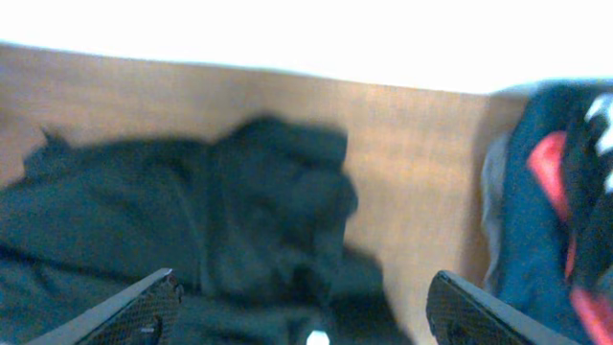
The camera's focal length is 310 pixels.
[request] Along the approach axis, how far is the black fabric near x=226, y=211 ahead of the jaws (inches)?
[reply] The remaining forward travel before the fingers are even with the black fabric near x=226, y=211 is 10.5 inches.
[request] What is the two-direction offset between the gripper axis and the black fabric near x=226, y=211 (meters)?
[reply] The in-plane displacement from the gripper axis to the black fabric near x=226, y=211 amounts to 0.100 meters to the left and 0.140 meters down.
